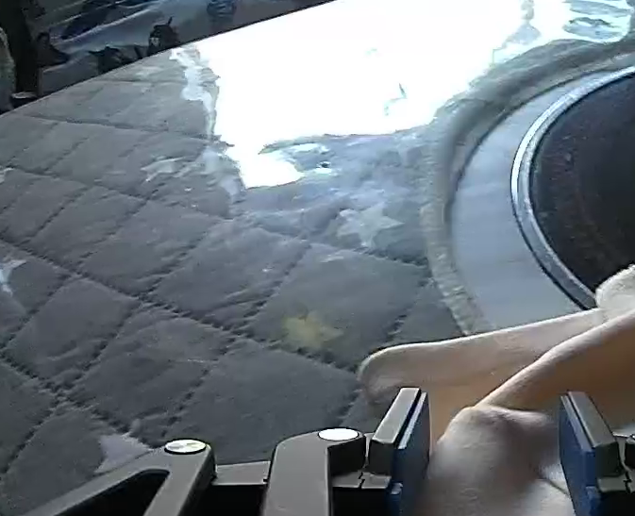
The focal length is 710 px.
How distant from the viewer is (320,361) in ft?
0.773

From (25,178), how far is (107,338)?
0.624 ft

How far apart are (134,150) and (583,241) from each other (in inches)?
10.34

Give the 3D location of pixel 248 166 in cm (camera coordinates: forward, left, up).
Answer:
(35.0, 3.5, 4.5)

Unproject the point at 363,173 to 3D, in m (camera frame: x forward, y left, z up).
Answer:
(0.319, -0.021, 0.038)

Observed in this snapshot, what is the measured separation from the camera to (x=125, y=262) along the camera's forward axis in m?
0.313

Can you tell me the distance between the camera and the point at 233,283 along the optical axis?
11.06 inches

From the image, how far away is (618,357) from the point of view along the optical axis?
6.41 inches

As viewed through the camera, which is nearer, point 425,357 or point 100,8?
point 425,357

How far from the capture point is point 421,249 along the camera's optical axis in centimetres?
26.7

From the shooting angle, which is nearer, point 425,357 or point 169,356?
point 425,357

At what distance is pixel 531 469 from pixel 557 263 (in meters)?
0.114

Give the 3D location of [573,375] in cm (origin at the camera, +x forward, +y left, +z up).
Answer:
(16.2, -6.2, -2.9)

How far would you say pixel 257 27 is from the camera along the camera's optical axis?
51.4 centimetres

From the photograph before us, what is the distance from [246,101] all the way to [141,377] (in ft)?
0.692

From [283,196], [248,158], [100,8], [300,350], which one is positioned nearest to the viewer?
[300,350]

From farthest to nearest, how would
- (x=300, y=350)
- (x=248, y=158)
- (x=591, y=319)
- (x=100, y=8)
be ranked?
(x=100, y=8) > (x=248, y=158) > (x=300, y=350) > (x=591, y=319)

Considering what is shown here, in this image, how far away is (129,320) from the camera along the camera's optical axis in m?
0.281

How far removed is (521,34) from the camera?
15.73 inches

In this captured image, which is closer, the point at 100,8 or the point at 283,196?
the point at 283,196

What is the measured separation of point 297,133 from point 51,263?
0.469 feet

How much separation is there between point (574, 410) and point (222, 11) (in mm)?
1492

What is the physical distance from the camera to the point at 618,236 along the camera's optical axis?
0.250 meters
